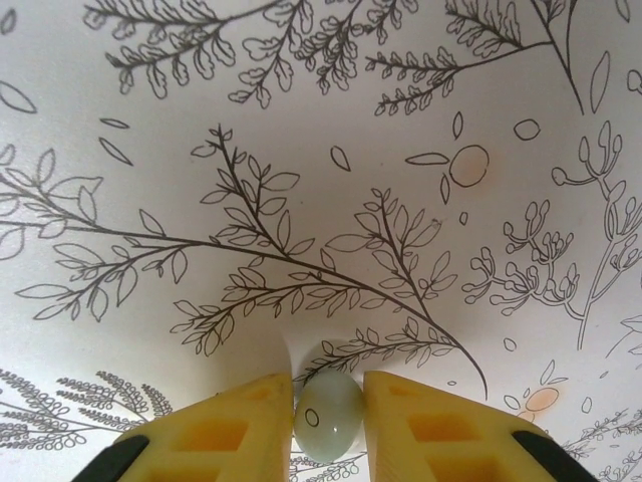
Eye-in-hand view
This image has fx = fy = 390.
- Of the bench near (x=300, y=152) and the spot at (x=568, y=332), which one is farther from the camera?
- the spot at (x=568, y=332)
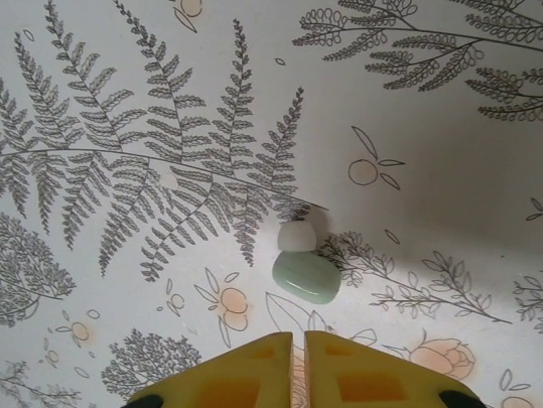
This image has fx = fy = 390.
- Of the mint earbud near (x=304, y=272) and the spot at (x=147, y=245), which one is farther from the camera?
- the spot at (x=147, y=245)
